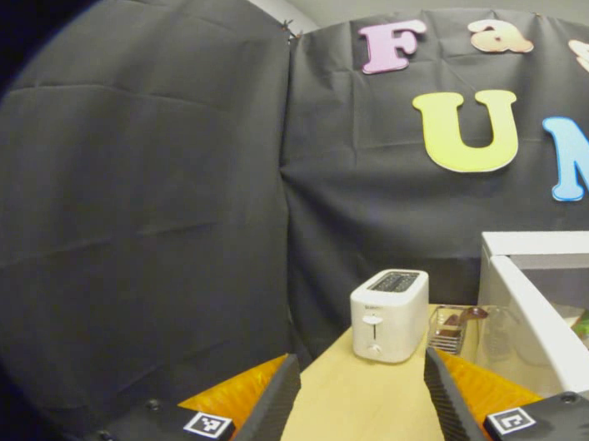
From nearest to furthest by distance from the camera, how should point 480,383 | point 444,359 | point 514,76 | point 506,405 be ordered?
point 506,405, point 480,383, point 444,359, point 514,76

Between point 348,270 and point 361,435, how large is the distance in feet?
2.192

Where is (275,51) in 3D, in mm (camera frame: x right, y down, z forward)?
(-141, -850, 965)

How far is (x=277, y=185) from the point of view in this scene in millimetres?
958

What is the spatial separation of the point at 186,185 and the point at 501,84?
1058mm

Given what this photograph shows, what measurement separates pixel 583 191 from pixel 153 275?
1265 millimetres

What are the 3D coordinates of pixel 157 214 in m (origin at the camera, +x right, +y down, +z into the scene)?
(-0.368, -0.024, 0.640)

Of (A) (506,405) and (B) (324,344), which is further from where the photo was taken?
(B) (324,344)

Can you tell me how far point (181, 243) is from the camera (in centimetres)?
68.4

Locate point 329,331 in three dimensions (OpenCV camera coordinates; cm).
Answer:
(12.2, 50.3, 97.3)

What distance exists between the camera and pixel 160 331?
23.44 inches

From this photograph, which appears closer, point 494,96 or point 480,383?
point 480,383

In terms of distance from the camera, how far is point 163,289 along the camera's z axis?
0.629 m

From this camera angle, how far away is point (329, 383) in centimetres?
40.9

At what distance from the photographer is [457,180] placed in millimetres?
678

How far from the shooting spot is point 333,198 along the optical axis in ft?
2.924

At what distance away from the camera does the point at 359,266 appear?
0.868m

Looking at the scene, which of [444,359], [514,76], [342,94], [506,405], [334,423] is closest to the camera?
[506,405]

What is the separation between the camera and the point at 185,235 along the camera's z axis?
0.695m

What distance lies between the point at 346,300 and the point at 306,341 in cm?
32.5

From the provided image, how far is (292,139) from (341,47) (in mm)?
545

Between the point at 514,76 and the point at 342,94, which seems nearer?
the point at 514,76

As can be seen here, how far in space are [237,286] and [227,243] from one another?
0.504 feet
